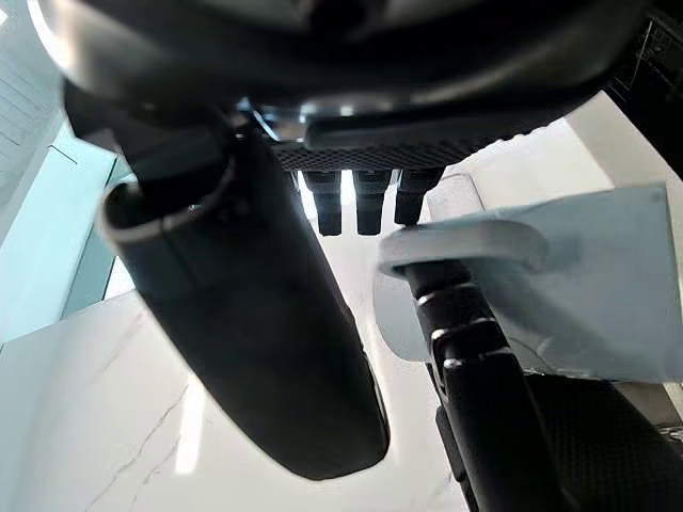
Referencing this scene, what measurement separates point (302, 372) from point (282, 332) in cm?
1.0

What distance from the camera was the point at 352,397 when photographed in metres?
0.071

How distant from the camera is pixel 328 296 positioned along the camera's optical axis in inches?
2.52

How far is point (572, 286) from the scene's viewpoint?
10.1 centimetres

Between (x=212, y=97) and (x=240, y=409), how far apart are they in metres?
0.057

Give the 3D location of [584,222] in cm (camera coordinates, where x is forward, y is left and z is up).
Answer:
(10.5, -7.8, 1.2)

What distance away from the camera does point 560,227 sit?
0.103 m

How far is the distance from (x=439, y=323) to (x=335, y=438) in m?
0.039

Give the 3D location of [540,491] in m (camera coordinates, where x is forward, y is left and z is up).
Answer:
(0.069, -0.042, -0.050)

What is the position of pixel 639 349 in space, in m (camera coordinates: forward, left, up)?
(0.106, -0.098, -0.030)

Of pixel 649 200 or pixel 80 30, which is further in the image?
pixel 649 200

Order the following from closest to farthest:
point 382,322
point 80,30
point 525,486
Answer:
1. point 80,30
2. point 525,486
3. point 382,322

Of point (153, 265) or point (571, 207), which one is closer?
point (153, 265)

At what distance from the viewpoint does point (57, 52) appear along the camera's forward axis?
44 mm

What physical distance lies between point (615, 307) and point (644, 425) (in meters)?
0.035

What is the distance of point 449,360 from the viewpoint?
8.1cm

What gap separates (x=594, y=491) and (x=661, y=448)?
0.94 inches

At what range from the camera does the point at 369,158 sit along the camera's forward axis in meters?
0.079

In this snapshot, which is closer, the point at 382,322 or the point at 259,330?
the point at 259,330

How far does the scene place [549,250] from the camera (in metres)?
0.099

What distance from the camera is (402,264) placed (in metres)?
0.105

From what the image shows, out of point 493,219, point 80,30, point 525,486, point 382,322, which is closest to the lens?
point 80,30
